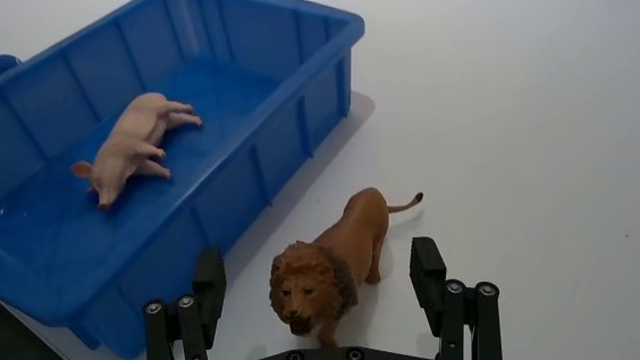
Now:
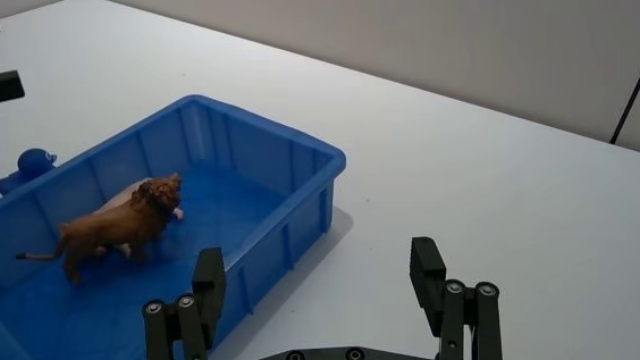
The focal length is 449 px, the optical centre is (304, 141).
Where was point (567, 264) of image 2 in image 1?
[625, 127]
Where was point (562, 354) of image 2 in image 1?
[630, 219]
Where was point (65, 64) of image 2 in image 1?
out of view
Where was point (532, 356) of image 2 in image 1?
[596, 223]
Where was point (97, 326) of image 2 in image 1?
[95, 233]
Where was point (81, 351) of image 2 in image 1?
[80, 260]
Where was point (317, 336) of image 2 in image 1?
hidden
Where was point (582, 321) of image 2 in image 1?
out of view
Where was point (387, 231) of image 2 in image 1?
[414, 110]
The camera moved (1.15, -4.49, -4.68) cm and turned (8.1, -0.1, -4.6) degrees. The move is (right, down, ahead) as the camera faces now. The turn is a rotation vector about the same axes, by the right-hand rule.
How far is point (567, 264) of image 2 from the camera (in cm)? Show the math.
In image 1: (625, 127)
Lens distortion: small
Corrected for the turn = (625, 127) rotated by (-8.1, 0.1, 4.6) degrees = (627, 217)
Disparity in x = 627 - 567 = 60 px
Pixels from centre = 627 - 304 = 323 px
Depth = (focal length × move right - pixels from centre × move ahead) / disparity = (449 × 1.15 - 323 × (-4.68)) / 60 = (516.35 - (-1511.64)) / 60 = 2027.99 / 60 = 33.8 cm
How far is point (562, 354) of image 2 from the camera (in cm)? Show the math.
In image 1: (630, 219)
Lens distortion: small
Corrected for the turn = (630, 219) rotated by (-8.1, 0.1, 4.6) degrees = (634, 314)
Disparity in x = 634 - 562 = 72 px
Pixels from centre = 634 - 304 = 330 px
Depth = (focal length × move right - pixels from centre × move ahead) / disparity = (449 × 1.15 - 330 × (-4.68)) / 72 = (516.35 - (-1544.4)) / 72 = 2060.75 / 72 = 28.6 cm
